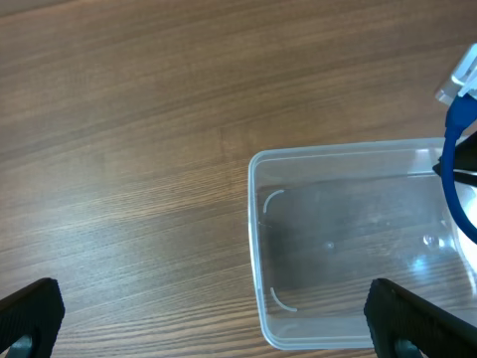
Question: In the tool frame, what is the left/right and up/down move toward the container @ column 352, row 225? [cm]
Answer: You'd move 16.7cm right and 15.3cm down.

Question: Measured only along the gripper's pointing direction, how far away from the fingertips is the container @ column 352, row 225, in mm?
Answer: I'd say 264mm.

